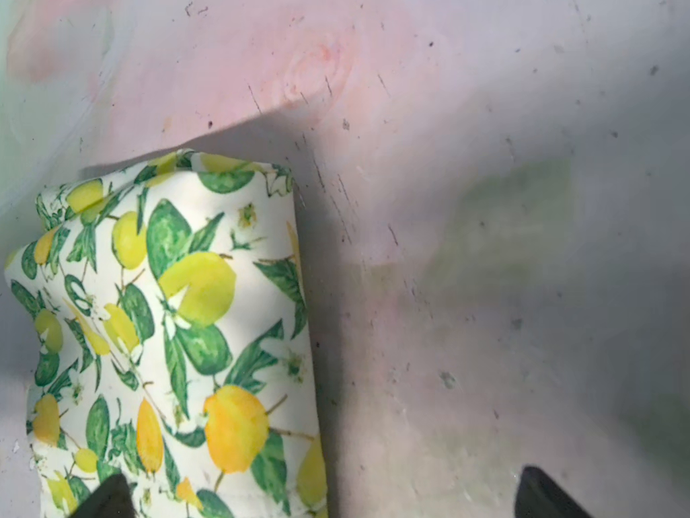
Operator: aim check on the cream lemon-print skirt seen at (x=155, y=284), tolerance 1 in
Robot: Nope
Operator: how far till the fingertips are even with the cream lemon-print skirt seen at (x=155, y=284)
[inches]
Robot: 2.7 in
